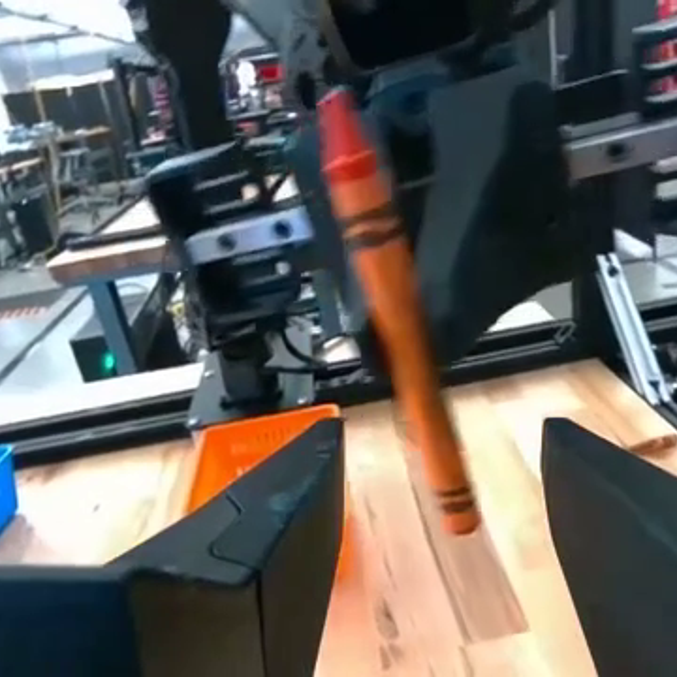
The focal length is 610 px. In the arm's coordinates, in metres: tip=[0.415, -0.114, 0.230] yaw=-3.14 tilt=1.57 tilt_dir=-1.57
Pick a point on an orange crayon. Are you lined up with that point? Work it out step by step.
Orange crayon: pixel (360, 188)
Where the gripper would land if lowered straight down: below the picture
Gap right in the picture: about -0.009 m
Gap up in the picture: about 0.010 m
Picture right, in the arm's axes = (cos(yaw), sin(yaw)) = (cos(-3.14), sin(-3.14)) = (-1.000, -0.002)
Picture up, in the arm's axes = (-sin(yaw), cos(yaw)) = (0.002, -1.000)
Move = gap right * picture right + gap up * picture up = -0.009 * (-1.000, -0.002) + 0.010 * (0.002, -1.000) = (0.009, -0.010) m
Target = tip + move = (0.415, -0.114) + (0.009, -0.010) = (0.424, -0.124) m
Distance to move = sqrt(0.009^2 + (-0.010)^2) = 0.013 m
Lined up (within 0.02 m)? 0.013 < 0.02, so yes
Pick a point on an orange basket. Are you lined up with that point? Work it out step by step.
Orange basket: pixel (237, 444)
Where the gripper would land if lowered straight down: below the picture
Gap right in the picture: about -0.168 m
Gap up in the picture: about 0.347 m
Picture right, in the arm's axes = (cos(yaw), sin(yaw)) = (cos(-3.14), sin(-3.14)) = (-1.000, -0.002)
Picture up, in the arm's axes = (-sin(yaw), cos(yaw)) = (0.002, -1.000)
Move = gap right * picture right + gap up * picture up = -0.168 * (-1.000, -0.002) + 0.347 * (0.002, -1.000) = (0.169, -0.347) m
Target = tip + move = (0.415, -0.114) + (0.169, -0.347) = (0.584, -0.461) m
Distance to move = sqrt(0.169^2 + (-0.347)^2) = 0.386 m
Lined up (within 0.02 m)? 0.386 >= 0.02, so no
